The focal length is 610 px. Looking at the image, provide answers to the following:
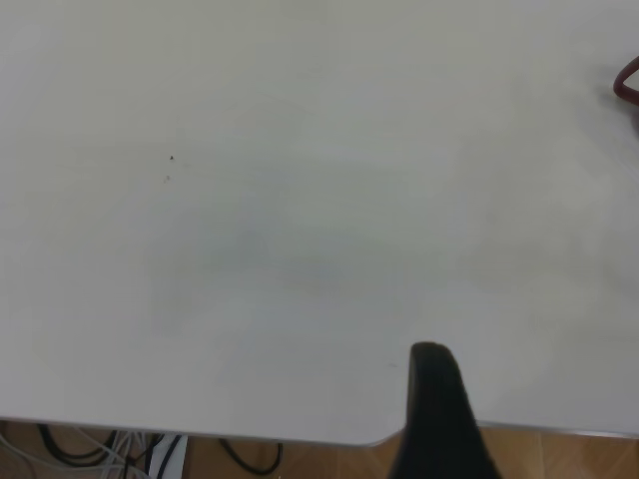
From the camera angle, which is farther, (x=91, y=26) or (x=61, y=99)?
(x=91, y=26)

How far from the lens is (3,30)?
630mm

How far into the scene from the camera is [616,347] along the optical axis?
499 millimetres

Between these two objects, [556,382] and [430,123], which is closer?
[556,382]

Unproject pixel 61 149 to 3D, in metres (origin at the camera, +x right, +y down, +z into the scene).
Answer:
(-0.243, -0.090, 0.566)

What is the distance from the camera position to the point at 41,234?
0.525 metres

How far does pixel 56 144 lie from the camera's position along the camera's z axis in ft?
1.864

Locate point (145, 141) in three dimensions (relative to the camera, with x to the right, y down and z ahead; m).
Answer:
(-0.169, -0.099, 0.573)

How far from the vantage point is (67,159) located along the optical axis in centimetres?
56.1

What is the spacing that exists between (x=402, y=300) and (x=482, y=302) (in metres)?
0.067

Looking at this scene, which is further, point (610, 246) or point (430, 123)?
point (430, 123)

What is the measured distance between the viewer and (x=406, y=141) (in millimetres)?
586

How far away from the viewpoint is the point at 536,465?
1459 millimetres

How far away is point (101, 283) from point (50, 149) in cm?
15.0

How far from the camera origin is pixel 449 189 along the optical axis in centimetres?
56.3

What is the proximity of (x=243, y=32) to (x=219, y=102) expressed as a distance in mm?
95

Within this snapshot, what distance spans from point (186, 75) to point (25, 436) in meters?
1.133

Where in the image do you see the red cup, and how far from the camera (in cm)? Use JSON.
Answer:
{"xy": [620, 88], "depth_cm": 59.4}
